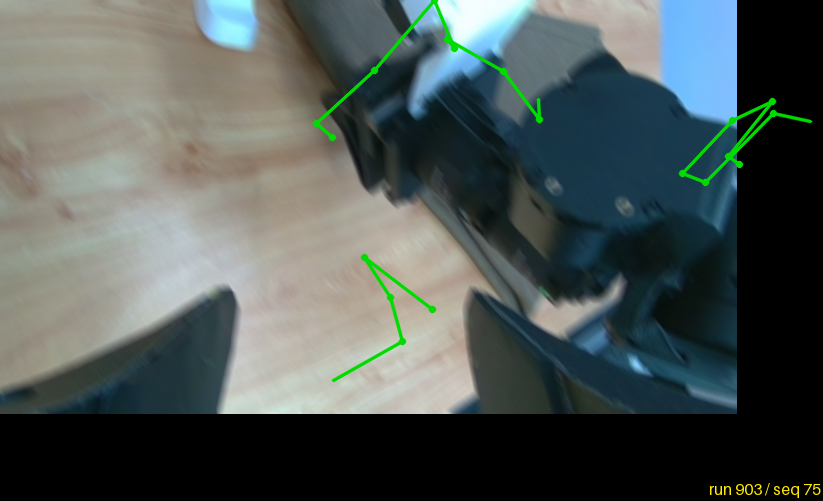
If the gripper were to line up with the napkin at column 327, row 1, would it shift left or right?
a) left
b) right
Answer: a
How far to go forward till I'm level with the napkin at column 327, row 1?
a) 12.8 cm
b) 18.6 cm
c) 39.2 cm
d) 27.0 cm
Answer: d
